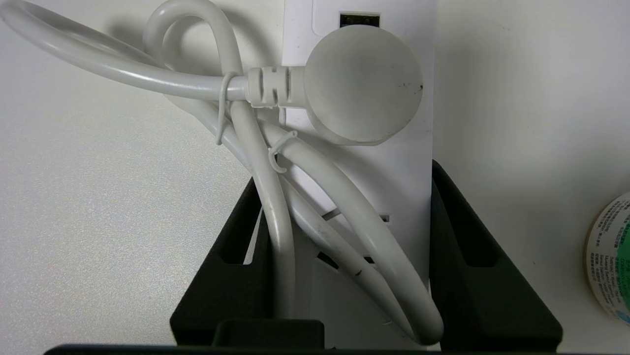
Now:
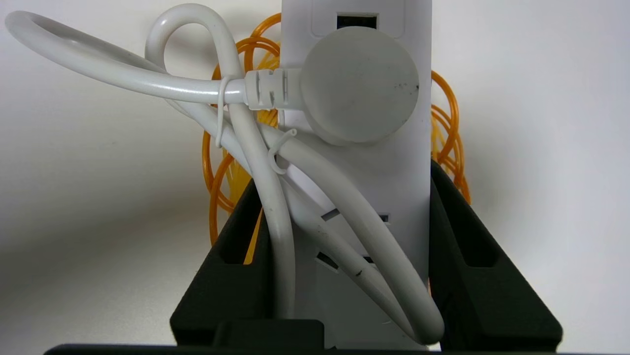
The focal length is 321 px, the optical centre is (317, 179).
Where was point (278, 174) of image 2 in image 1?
moved
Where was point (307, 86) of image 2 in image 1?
moved
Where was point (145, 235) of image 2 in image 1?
out of view
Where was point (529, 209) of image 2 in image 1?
out of view
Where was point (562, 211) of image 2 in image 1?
out of view
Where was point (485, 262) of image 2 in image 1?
on the gripper
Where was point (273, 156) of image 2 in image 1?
moved
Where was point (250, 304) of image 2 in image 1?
on the gripper
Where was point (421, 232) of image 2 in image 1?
on the gripper
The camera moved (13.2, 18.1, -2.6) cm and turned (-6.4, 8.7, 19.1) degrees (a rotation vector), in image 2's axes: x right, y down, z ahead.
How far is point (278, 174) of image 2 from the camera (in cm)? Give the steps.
In image 1: it moved, so can't triangulate
Estimated depth ≈ 9.7 cm
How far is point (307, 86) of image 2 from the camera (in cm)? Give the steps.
In image 1: it moved, so can't triangulate
Estimated depth ≈ 8.9 cm
